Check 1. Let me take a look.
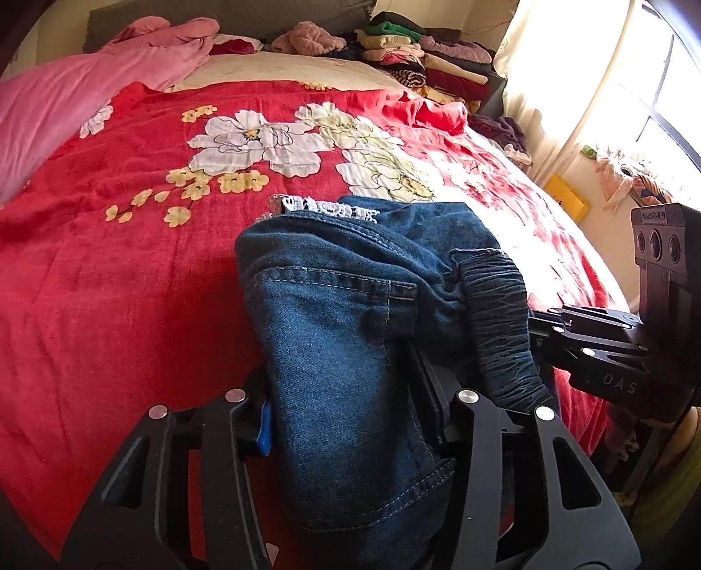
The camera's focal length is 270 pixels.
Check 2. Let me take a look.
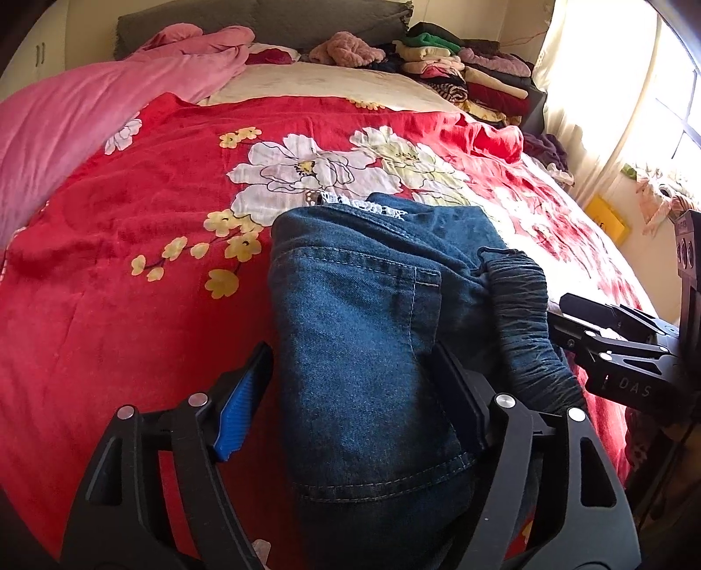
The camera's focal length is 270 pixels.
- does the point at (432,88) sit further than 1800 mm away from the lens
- no
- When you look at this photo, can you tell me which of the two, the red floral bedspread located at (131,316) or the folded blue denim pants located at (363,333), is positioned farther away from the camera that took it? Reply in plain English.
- Seen from the camera, of the red floral bedspread located at (131,316) and the folded blue denim pants located at (363,333) the further one is the red floral bedspread.
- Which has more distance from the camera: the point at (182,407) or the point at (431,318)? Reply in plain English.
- Of the point at (431,318) and the point at (182,407), the one sitting further away is the point at (431,318).
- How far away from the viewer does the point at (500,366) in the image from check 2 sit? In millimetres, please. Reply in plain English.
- From the lens, the point at (500,366) in the image from check 2 is about 104 mm away.
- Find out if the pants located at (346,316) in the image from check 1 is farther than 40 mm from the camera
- yes
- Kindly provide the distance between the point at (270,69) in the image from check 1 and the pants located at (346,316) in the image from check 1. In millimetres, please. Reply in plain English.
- The straight-line distance between the point at (270,69) in the image from check 1 and the pants located at (346,316) in the image from check 1 is 995 mm.
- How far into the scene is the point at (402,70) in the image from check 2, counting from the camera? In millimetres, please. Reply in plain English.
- Seen from the camera, the point at (402,70) in the image from check 2 lies at a depth of 1309 mm.
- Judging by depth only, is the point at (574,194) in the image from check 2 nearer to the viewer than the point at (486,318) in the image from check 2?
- no
